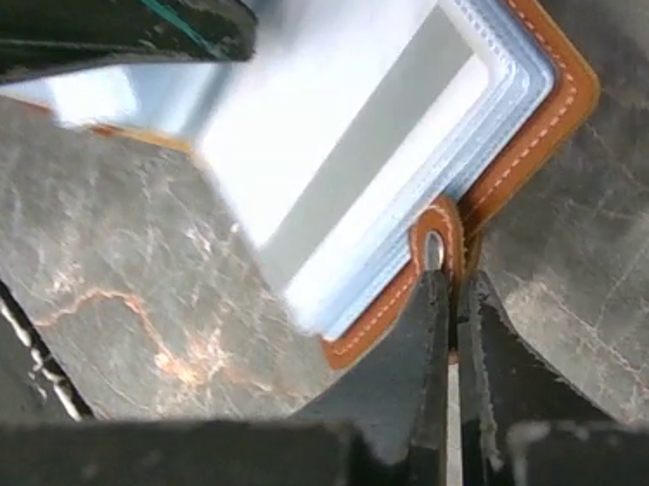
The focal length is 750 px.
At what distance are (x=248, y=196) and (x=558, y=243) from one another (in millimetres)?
78

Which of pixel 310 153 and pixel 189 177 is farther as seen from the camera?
pixel 189 177

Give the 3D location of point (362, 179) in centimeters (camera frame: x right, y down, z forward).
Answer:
(0.9, -1.4, 16.0)

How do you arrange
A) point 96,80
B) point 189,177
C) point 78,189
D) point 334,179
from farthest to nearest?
point 78,189 > point 189,177 > point 96,80 > point 334,179

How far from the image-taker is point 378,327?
0.569ft

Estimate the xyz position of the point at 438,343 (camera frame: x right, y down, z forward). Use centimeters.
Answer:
(1.6, 1.4, 10.4)

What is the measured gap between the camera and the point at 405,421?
0.078 meters

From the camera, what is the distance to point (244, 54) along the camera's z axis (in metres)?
0.170

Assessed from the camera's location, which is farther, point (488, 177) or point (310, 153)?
point (310, 153)

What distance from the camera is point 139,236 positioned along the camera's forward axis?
0.938 ft

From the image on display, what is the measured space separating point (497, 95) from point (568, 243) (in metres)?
0.064

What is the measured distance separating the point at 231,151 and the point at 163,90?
23 mm

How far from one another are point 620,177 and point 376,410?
0.117 m

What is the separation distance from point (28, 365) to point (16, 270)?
0.039 m

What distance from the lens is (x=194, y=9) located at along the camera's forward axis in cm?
15.9

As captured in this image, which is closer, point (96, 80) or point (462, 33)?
point (462, 33)

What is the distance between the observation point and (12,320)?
1.110 ft

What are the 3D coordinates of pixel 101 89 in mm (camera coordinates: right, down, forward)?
(-53, -38, 193)

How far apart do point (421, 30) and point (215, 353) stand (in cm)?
15.4

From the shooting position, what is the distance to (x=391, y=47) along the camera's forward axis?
5.82 inches

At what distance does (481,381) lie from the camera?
9.0cm

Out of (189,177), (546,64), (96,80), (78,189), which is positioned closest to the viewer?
(546,64)

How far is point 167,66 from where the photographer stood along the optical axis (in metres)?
0.188
